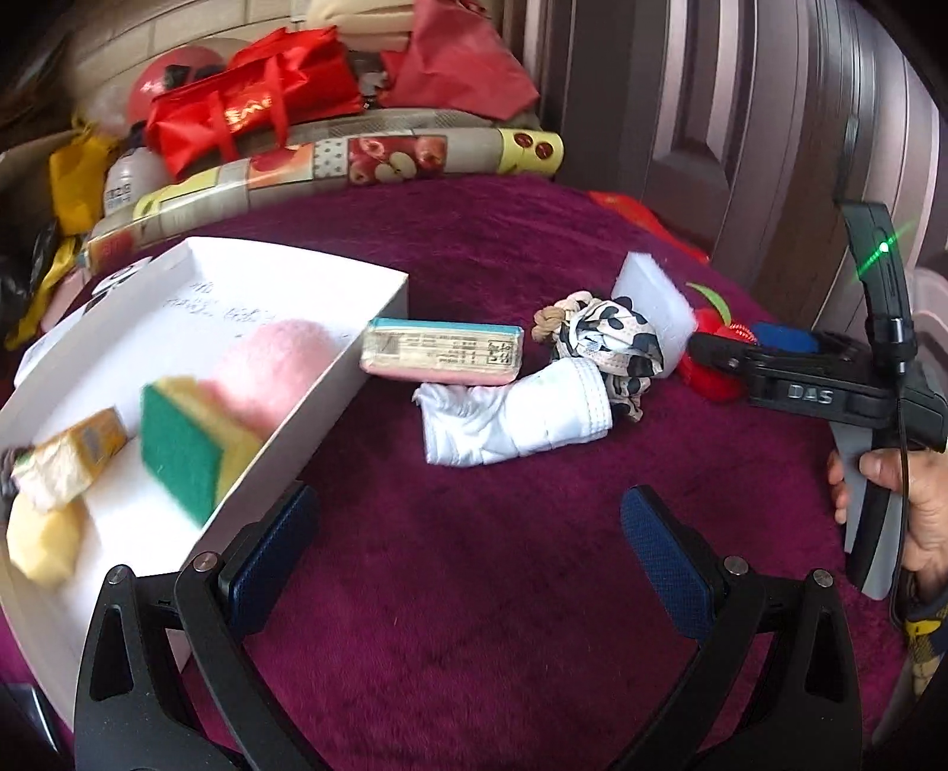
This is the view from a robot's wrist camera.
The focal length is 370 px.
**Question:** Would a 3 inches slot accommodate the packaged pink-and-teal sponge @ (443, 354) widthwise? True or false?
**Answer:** True

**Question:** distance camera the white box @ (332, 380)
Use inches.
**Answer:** About 6.2 inches

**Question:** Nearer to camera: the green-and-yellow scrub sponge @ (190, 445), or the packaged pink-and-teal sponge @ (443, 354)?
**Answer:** The green-and-yellow scrub sponge

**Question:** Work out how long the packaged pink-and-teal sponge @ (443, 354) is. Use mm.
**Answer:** About 74 millimetres

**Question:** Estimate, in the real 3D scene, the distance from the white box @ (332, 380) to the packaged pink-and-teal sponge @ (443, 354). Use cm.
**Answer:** About 5.2 centimetres

